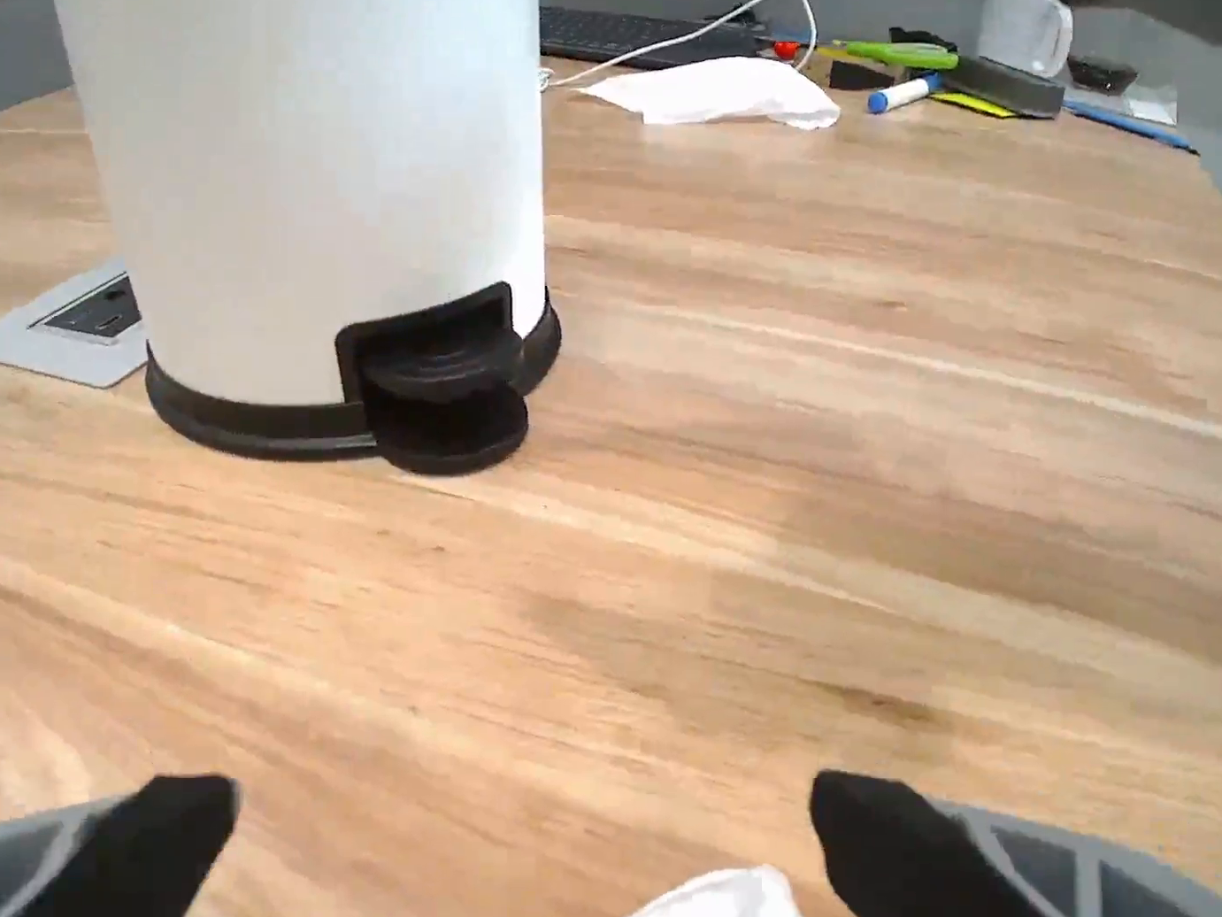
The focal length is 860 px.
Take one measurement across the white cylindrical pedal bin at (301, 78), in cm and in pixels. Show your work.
True size ≈ 15.6 cm
Edge pixels: (77, 89), (537, 68)
Apparent size = √((537 - 77)² + (89 - 68)²) = 460 px
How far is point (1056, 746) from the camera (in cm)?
21.4
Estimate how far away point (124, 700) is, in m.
0.234
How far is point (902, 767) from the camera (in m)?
0.211
